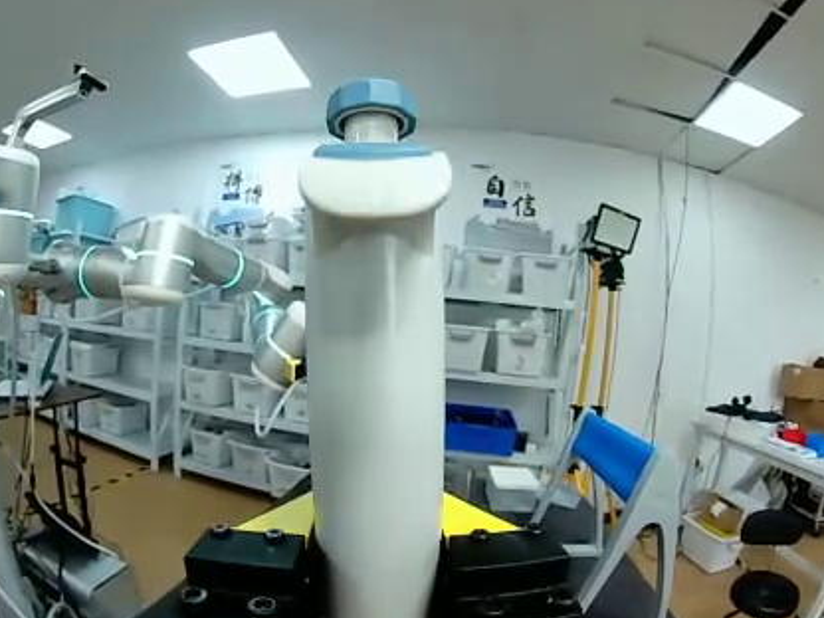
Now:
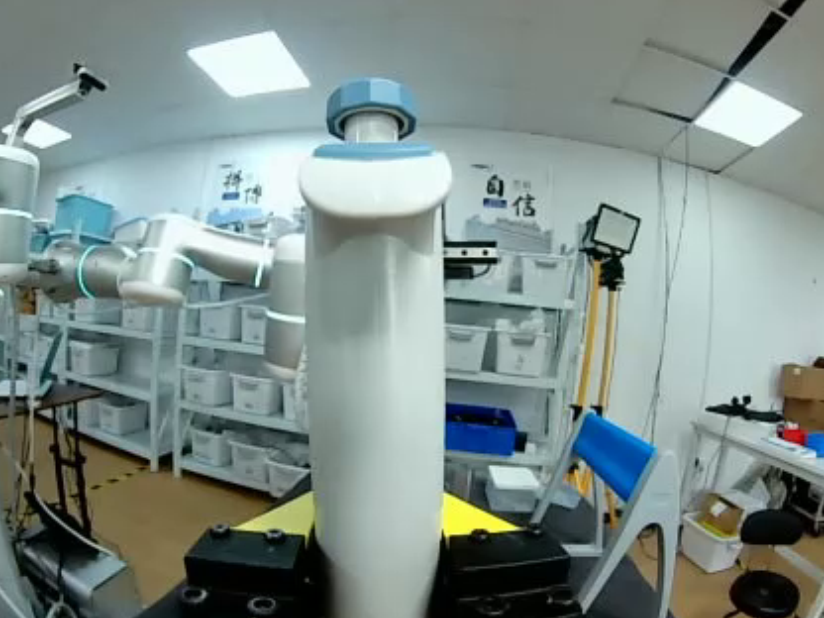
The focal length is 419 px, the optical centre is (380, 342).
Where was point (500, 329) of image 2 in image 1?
[500, 329]
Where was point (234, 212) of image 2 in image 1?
[235, 213]
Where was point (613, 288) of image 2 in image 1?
[613, 288]
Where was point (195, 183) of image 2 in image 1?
[196, 183]
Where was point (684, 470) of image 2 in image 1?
[684, 470]
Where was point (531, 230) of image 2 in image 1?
[532, 230]
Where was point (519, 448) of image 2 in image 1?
[520, 448]
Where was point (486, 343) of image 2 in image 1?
[486, 343]
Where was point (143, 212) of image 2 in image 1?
[144, 213]
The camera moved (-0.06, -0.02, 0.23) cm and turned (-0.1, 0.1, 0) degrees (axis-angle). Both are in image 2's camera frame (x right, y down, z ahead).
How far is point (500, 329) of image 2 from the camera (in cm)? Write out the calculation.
Same point in image 1: (500, 329)
Lens distortion: small
With the camera's turn undone = (500, 329) rotated by (0.1, -0.1, 0) degrees = (499, 328)
Parallax in x = 499 - 500 = -1 px, too small to triangulate
Estimated depth ~ 205.8 cm
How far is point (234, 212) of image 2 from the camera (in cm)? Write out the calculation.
Same point in image 1: (235, 213)
Lens distortion: too large to triangulate
Estimated depth ~ 297.7 cm
